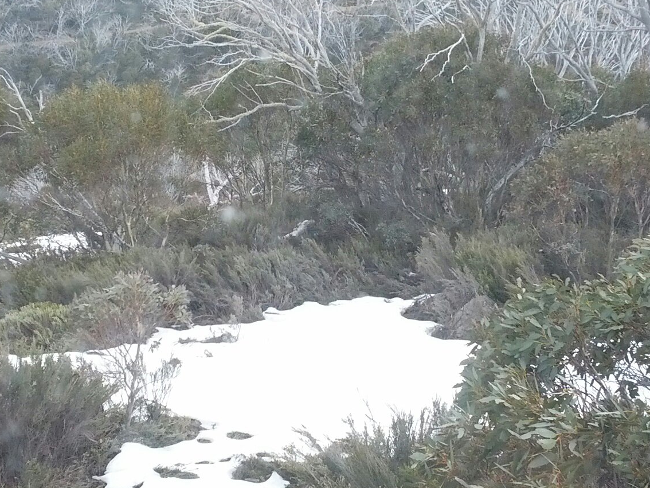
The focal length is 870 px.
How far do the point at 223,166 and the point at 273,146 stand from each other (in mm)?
729

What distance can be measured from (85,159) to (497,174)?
15.3 ft

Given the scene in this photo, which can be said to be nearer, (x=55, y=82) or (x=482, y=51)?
(x=482, y=51)

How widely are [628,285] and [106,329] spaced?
4326 mm

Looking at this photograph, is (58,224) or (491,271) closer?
(491,271)

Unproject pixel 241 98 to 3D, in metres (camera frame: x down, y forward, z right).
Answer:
(-1.93, 11.44, -1.12)

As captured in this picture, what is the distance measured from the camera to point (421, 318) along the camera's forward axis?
7.28 m

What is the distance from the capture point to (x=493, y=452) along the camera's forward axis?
2.82 metres

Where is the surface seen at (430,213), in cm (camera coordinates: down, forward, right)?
(-34, 979, 118)

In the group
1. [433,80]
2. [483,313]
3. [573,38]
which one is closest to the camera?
[483,313]

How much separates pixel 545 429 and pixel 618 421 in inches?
9.5

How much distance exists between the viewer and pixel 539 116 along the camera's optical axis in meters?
9.53

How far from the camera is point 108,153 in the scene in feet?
32.6

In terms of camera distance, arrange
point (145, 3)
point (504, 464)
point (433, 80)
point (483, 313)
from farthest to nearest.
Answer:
point (145, 3)
point (433, 80)
point (483, 313)
point (504, 464)

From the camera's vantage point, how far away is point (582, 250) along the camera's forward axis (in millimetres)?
7495

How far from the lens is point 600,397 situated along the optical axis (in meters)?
2.93

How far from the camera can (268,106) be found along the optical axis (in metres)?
11.0

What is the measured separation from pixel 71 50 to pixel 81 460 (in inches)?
1040

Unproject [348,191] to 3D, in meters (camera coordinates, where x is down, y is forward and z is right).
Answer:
(-0.62, 10.35, 0.27)

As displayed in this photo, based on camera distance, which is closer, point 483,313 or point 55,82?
point 483,313

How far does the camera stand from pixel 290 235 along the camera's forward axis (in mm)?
9873

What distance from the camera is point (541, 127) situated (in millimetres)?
9538

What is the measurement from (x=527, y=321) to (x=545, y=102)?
6.88 meters
